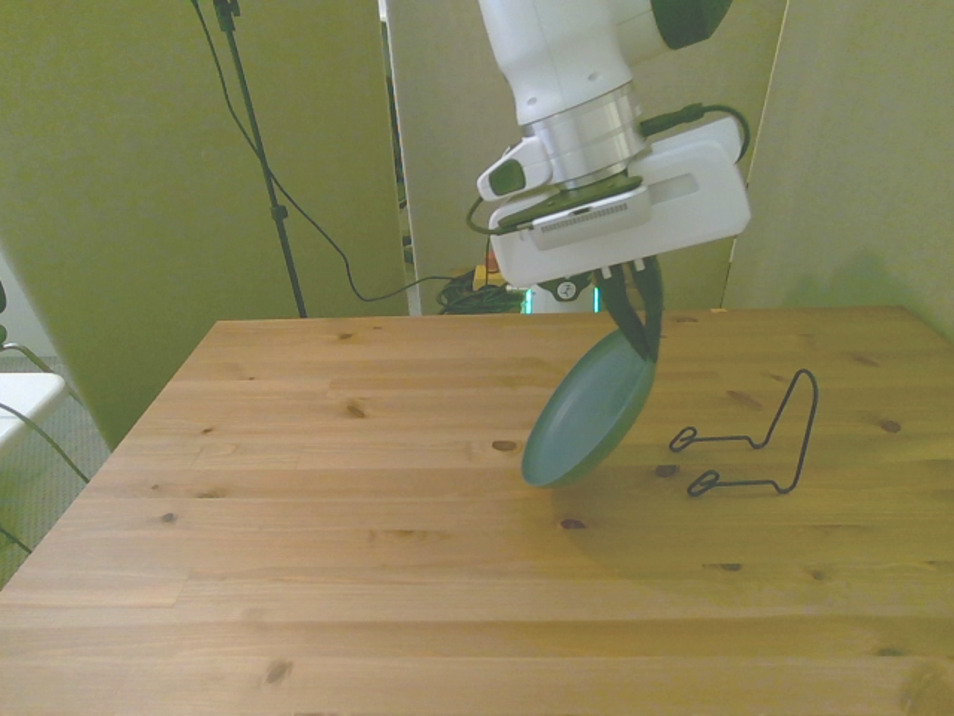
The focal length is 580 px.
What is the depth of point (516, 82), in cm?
40.3
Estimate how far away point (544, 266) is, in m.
0.482
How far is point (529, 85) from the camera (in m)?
0.394
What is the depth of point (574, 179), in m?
0.411
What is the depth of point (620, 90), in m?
0.389
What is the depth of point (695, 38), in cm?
43.9
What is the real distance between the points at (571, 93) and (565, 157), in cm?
4.1
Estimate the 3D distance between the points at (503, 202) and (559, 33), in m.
0.126
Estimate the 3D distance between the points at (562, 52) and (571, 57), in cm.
0.7
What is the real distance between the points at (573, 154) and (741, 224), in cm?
13.1
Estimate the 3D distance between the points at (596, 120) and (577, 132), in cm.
1.5
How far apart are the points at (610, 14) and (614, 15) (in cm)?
0.8
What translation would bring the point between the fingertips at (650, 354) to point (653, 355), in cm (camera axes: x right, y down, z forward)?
-0.1, 0.1, -1.2
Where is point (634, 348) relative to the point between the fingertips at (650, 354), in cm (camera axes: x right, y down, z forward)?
-1.7, -0.5, -1.0
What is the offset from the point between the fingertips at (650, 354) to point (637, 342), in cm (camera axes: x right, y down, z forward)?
-1.6, -1.0, -1.4
